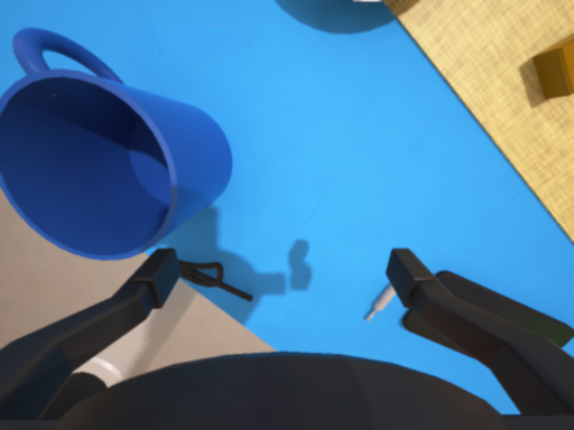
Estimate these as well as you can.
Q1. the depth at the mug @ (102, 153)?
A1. 17.3 cm

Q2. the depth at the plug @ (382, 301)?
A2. 22.7 cm

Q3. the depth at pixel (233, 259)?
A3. 23.1 cm

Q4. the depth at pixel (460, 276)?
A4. 22.0 cm

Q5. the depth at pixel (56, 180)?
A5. 14.1 cm

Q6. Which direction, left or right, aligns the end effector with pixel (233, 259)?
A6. left

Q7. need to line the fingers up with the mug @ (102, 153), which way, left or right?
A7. left

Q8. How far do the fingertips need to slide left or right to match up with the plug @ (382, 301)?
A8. right: 9.3 cm

